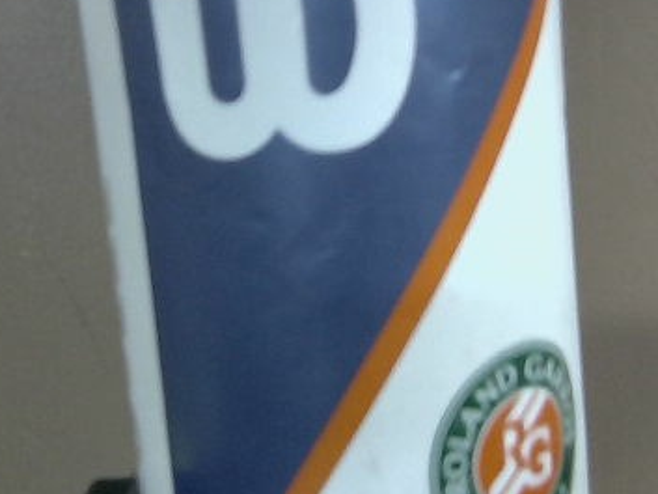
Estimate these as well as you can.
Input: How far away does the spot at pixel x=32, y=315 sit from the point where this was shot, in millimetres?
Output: roughly 186mm
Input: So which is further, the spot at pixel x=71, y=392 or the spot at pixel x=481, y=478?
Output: the spot at pixel x=71, y=392
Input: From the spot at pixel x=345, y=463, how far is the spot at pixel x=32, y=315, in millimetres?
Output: roughly 101mm
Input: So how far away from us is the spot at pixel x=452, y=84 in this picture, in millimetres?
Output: roughly 100mm
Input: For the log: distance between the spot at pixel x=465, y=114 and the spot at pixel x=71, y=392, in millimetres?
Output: roughly 122mm
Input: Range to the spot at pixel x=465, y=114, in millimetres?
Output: roughly 102mm
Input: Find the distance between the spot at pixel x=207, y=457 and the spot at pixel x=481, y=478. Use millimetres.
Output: roughly 35mm
